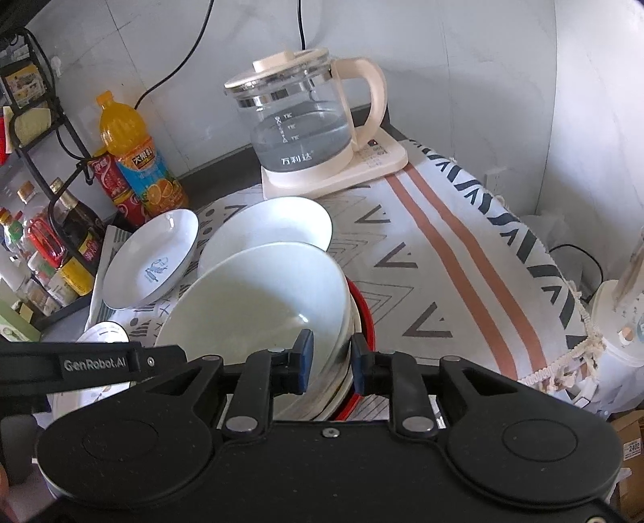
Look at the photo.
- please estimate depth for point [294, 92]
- around 332 mm
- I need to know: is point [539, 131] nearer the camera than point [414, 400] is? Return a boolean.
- false
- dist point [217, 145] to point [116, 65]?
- around 279 mm
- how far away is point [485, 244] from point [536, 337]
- around 120 mm
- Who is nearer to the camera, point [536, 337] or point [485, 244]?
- point [536, 337]
